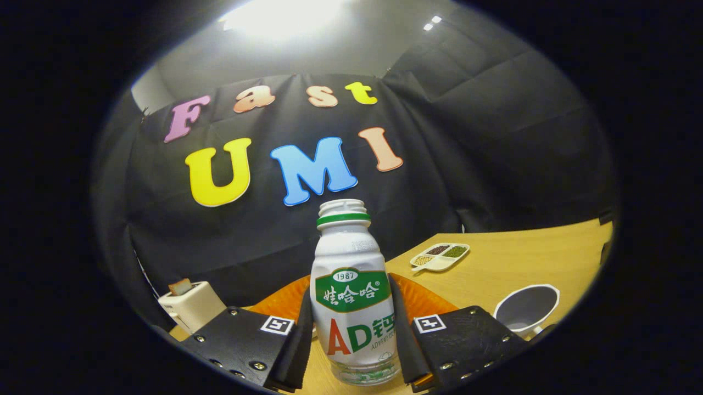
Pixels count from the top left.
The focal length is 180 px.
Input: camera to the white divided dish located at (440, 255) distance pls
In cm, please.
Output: 49.5 centimetres
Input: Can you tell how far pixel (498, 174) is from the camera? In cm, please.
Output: 67.2 centimetres
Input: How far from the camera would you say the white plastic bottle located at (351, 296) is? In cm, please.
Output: 8.8 centimetres
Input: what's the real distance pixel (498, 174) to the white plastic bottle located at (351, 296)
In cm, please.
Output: 94.6 centimetres
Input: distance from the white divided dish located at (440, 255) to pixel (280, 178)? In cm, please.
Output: 66.8 centimetres
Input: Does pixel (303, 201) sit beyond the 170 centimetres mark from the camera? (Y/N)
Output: N
